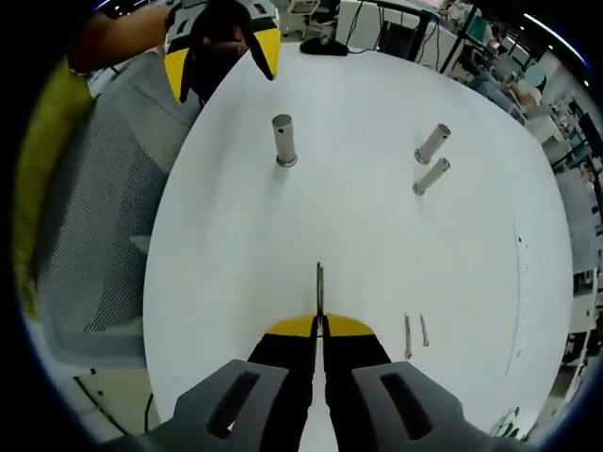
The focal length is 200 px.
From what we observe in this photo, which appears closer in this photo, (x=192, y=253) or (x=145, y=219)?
(x=192, y=253)

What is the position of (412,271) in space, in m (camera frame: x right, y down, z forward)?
(0.108, 0.048, 0.195)

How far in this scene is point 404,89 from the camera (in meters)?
0.294

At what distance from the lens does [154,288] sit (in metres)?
0.175

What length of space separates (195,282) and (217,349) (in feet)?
0.251

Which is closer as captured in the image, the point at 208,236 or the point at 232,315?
the point at 232,315

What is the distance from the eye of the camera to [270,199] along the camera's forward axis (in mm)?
212

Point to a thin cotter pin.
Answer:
(320,291)

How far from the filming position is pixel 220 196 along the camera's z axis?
0.693 feet

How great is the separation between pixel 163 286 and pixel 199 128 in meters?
0.231

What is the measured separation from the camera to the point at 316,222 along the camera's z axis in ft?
0.679

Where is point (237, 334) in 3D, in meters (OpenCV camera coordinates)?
(-0.075, 0.107, 0.169)

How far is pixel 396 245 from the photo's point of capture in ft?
0.667

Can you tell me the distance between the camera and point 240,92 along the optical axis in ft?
0.883

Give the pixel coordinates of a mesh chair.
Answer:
(113, 217)

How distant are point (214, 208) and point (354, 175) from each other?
0.547 ft

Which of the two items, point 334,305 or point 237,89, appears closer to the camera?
point 334,305

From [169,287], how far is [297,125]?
26.1 cm

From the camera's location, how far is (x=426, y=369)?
6.34 inches
